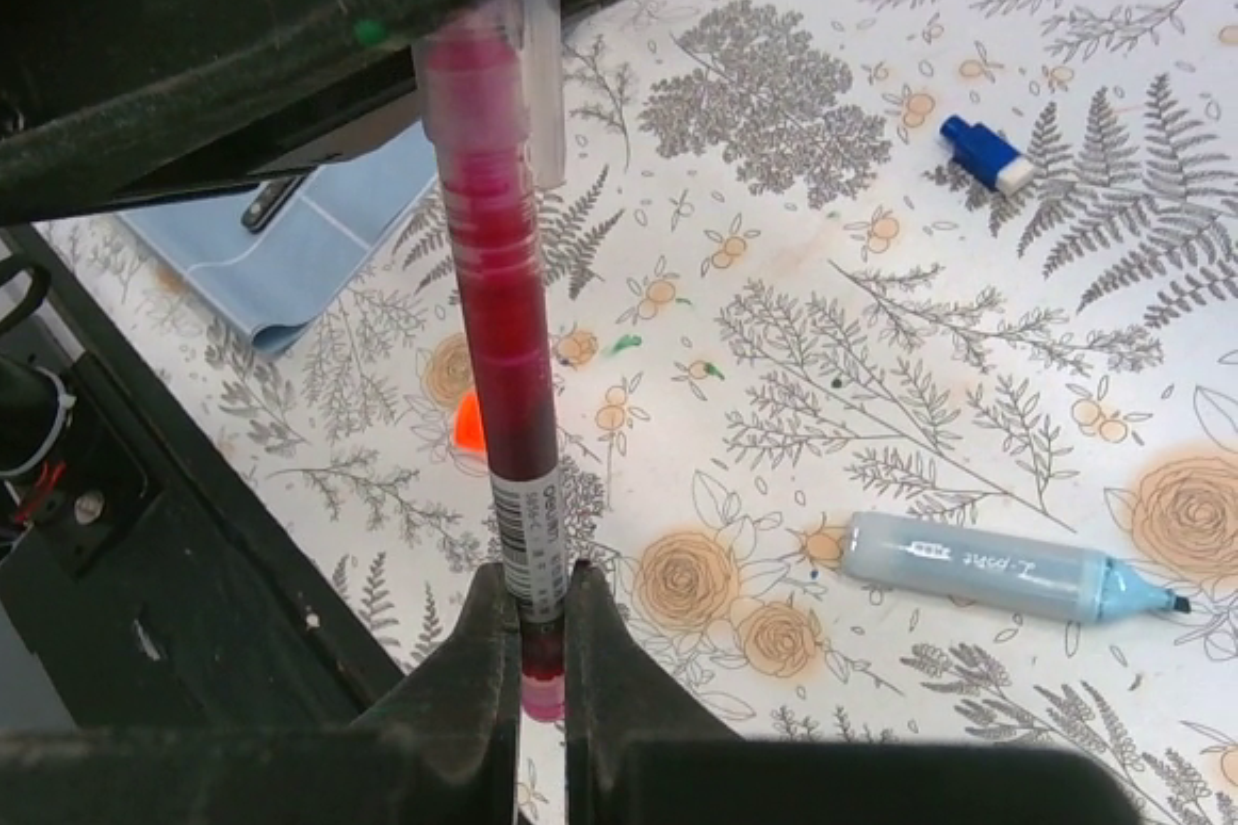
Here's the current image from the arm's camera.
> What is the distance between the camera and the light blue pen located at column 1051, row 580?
I'd say 265 millimeters.
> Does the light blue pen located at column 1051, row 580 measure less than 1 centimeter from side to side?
No
